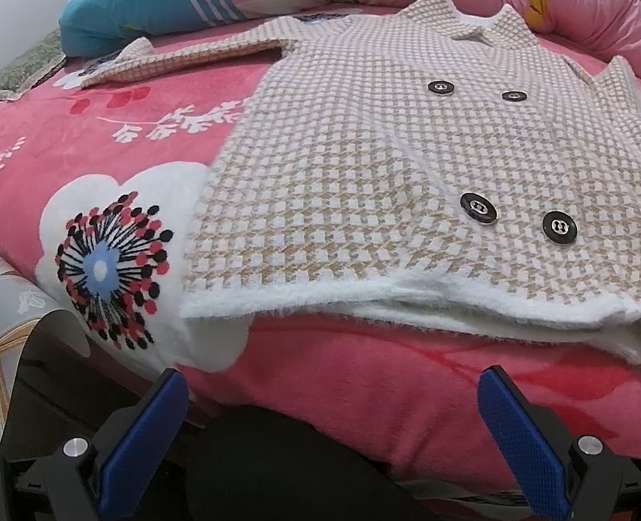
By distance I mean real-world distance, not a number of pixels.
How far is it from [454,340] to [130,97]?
1.617ft

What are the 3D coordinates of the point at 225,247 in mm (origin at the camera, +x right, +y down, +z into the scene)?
(-59, -9, 222)

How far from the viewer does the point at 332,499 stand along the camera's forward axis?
17.1 cm

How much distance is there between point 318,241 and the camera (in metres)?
0.219

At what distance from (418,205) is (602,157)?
0.230m

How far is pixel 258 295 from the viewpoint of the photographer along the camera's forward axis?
203 millimetres

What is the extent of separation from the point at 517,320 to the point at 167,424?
0.579 feet

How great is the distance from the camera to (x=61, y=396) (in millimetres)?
585

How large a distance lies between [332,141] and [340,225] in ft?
0.268

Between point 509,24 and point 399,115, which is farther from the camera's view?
point 509,24

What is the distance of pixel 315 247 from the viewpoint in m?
0.218

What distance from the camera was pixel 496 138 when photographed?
27.4 cm

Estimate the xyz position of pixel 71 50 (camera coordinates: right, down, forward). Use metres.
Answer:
(-0.594, -0.503, 0.606)

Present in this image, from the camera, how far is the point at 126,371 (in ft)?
1.002

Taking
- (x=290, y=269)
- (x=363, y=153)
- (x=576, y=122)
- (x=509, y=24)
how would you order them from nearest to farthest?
(x=290, y=269), (x=363, y=153), (x=576, y=122), (x=509, y=24)

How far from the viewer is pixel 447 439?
192 millimetres

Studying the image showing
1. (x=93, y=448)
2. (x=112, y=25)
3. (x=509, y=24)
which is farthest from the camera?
(x=112, y=25)

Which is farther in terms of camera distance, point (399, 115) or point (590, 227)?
point (399, 115)

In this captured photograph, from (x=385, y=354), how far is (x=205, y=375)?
0.124 m

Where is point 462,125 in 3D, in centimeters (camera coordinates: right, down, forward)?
(12.5, -12.1, 29.0)

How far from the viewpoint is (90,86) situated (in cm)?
48.5

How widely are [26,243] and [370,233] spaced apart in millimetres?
337

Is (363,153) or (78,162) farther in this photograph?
(78,162)
